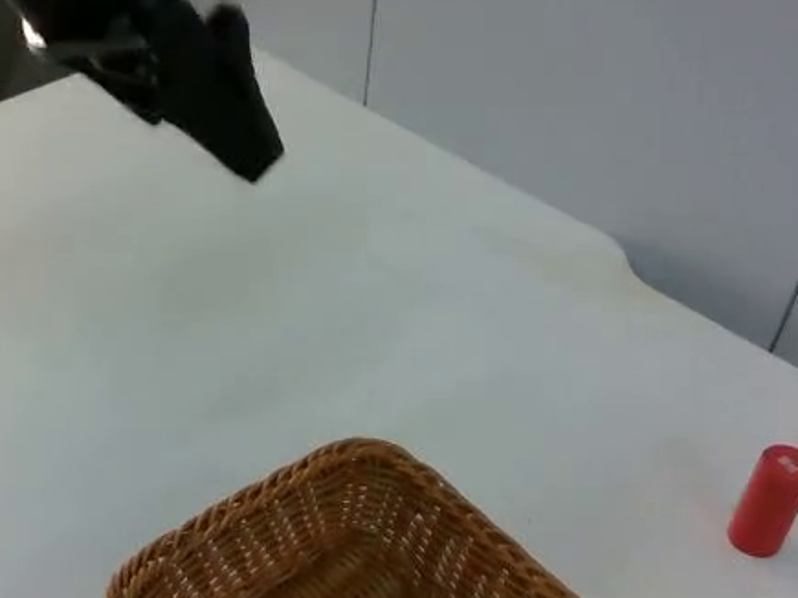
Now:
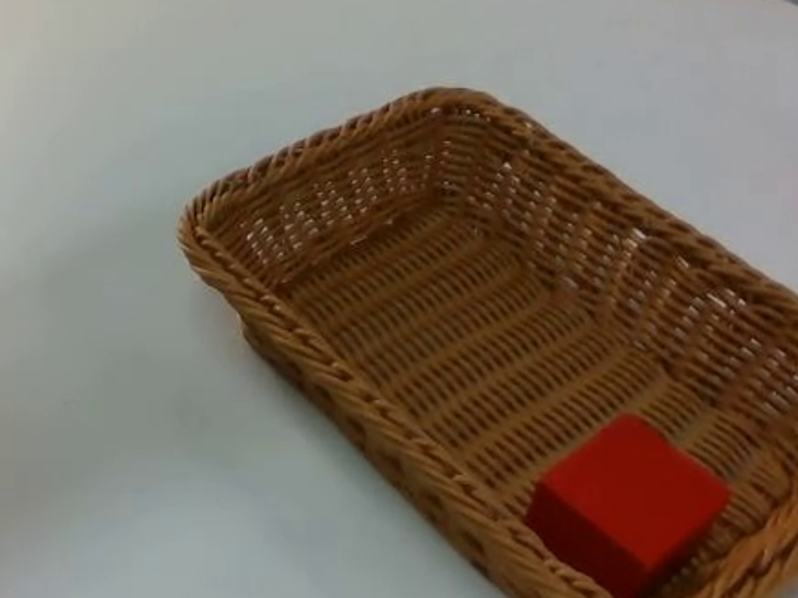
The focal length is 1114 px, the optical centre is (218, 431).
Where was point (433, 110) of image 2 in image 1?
[349, 462]
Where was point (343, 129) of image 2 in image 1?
[265, 485]
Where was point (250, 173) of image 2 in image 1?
[176, 535]
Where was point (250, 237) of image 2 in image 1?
[176, 597]
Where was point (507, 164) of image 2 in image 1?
[419, 515]
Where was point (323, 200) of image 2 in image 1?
[247, 552]
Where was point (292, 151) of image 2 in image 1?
[217, 510]
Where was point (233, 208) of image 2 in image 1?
[160, 575]
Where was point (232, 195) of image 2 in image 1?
[158, 563]
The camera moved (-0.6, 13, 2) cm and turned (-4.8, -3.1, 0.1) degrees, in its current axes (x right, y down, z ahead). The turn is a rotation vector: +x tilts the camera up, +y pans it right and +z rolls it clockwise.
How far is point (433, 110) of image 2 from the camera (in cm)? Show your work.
Match in image 1: (349, 462)
Lens distortion: small
Without the rotation = (349, 462) rotated by (4.8, 3.1, -0.1) degrees = (411, 368)
Shift in y = 368 - 110 = 258 px
Pixels from centre = 368 - 431 = -63 px
Depth = (focal length * move down - pixels from centre * move ahead) / shift = (1114 * 13 - (-63) * 2) / 258 = (14482 - (-126)) / 258 = 14608 / 258 = 56.6 cm
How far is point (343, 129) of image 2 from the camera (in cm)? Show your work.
Match in image 1: (265, 485)
Lens distortion: small
Without the rotation = (265, 485) rotated by (4.8, 3.1, -0.1) degrees = (326, 391)
Shift in y = 391 - 129 = 262 px
Pixels from centre = 391 - 431 = -40 px
Depth = (focal length * move down - pixels from centre * move ahead) / shift = (1114 * 13 - (-40) * 2) / 262 = (14482 - (-80)) / 262 = 14562 / 262 = 55.6 cm
